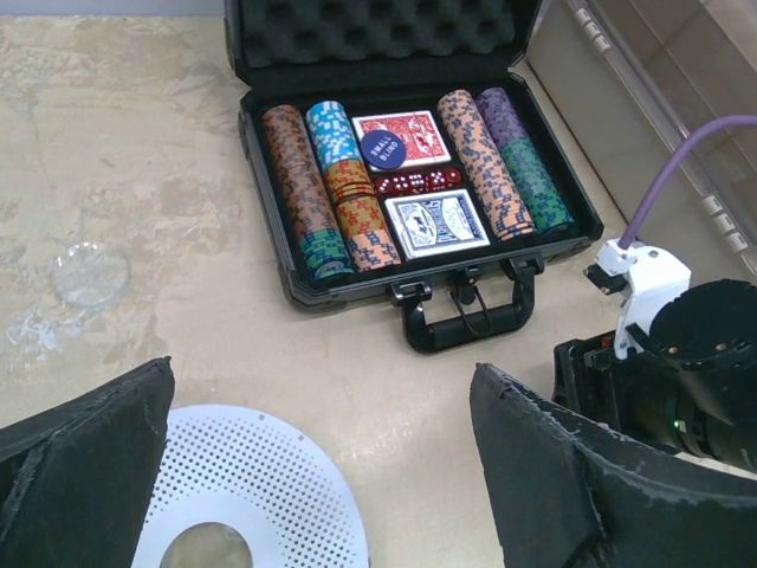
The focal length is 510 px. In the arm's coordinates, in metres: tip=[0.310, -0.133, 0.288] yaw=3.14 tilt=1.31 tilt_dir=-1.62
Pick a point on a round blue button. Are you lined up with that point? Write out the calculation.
Round blue button: at (380, 147)
Going straight down, the gripper lands at: (271, 465)
Offset right in the image ≈ 0.088 m
Offset up in the image ≈ 0.307 m
Image right, in the arm's axes = (cos(yaw), sin(yaw)) = (cos(3.14), sin(3.14)) = (-1.000, 0.002)
Image up, in the arm's axes = (-sin(yaw), cos(yaw)) = (-0.002, -1.000)
Move = offset right × image right + offset up × image up = 0.088 × (-1.000, 0.002) + 0.307 × (-0.002, -1.000) = (-0.089, -0.307) m
Goal = tip + move = (0.310, -0.133) + (-0.089, -0.307) = (0.221, -0.440) m
Distance to move = √((-0.089)² + (-0.307)²) = 0.320 m
Lined up (within 0.02 m)? 0.320 ≥ 0.02, so no
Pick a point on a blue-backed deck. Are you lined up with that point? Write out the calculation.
Blue-backed deck: at (441, 223)
Going straight down, the gripper lands at: (271, 465)
Offset right in the image ≈ 0.149 m
Offset up in the image ≈ 0.230 m
Image right, in the arm's axes = (cos(yaw), sin(yaw)) = (cos(3.14), sin(3.14)) = (-1.000, 0.002)
Image up, in the arm's axes = (-sin(yaw), cos(yaw)) = (-0.002, -1.000)
Move = offset right × image right + offset up × image up = 0.149 × (-1.000, 0.002) + 0.230 × (-0.002, -1.000) = (-0.149, -0.230) m
Goal = tip + move = (0.310, -0.133) + (-0.149, -0.230) = (0.161, -0.363) m
Distance to move = √((-0.149)² + (-0.230)²) = 0.274 m
Lined up (within 0.02 m)? 0.274 ≥ 0.02, so no
